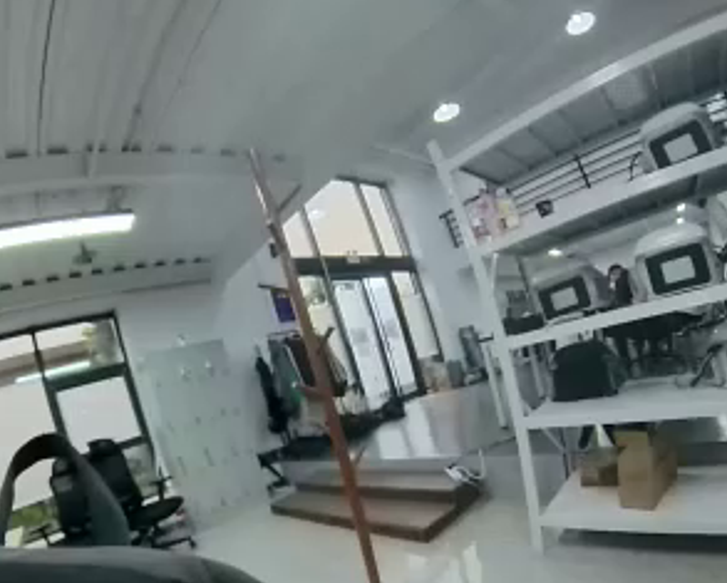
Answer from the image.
The camera sees the surface at (x=356, y=204) at a depth of 7.43m.
Measured in 3D, the distance from the surface at (x=338, y=105) to the surface at (x=485, y=465) is 2.63m.
In this photo, of the surface at (x=403, y=422) and the surface at (x=485, y=465), the more distant one is the surface at (x=403, y=422).
The distance between the lens and the surface at (x=338, y=105) is 2.76m.
The camera sees the surface at (x=482, y=437) at a depth of 2.79m.
The real-world distance between the surface at (x=465, y=475) and the surface at (x=343, y=351) is approximately 3.61m.
